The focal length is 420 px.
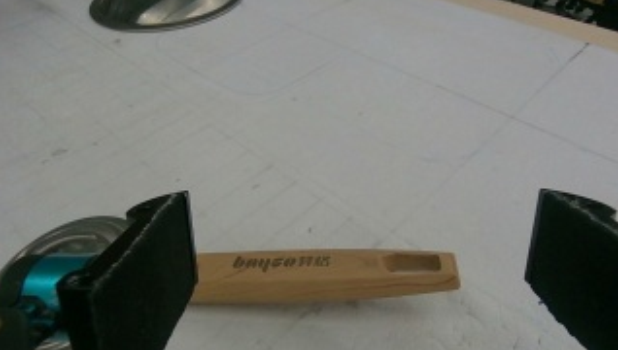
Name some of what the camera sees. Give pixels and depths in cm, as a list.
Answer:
- handle (323, 275): 15.9 cm

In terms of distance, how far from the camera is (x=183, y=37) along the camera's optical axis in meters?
0.364

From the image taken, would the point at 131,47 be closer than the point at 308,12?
Yes

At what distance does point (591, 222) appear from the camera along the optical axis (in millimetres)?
77

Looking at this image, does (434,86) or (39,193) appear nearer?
(39,193)

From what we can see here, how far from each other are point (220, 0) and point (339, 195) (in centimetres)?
27.6

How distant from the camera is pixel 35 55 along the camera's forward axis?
35.1 centimetres

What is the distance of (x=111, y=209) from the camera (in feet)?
0.725

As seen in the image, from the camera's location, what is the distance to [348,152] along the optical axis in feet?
0.806

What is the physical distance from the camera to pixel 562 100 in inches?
10.84

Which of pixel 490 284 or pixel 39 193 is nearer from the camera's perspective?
pixel 490 284

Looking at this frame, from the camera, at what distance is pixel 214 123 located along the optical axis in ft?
0.890

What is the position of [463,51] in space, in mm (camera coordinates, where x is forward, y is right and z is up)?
(326, 119, 94)

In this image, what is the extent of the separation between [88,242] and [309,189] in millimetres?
110

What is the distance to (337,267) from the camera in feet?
0.525

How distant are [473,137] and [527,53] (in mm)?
120

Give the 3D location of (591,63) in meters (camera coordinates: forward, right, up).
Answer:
(0.307, 0.207, 0.082)

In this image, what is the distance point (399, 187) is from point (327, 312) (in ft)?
0.268
